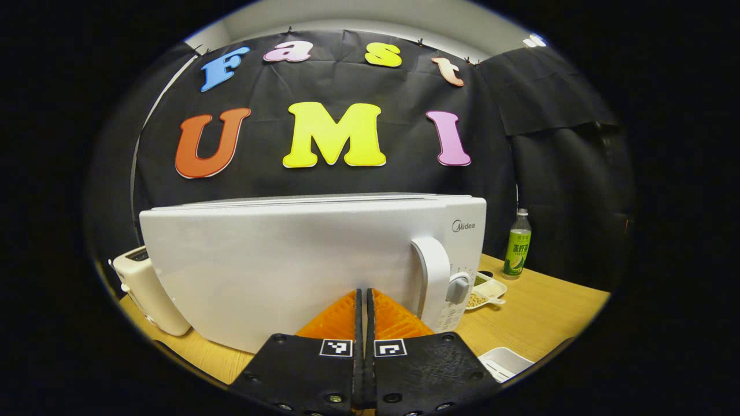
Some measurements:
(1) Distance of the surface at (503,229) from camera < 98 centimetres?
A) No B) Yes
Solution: B
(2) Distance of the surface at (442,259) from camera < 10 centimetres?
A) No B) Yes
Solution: A
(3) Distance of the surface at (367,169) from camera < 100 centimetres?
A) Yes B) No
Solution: A
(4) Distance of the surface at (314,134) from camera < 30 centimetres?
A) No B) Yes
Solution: A
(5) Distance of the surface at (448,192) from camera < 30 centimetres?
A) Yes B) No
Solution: B
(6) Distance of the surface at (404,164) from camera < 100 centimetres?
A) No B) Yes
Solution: B
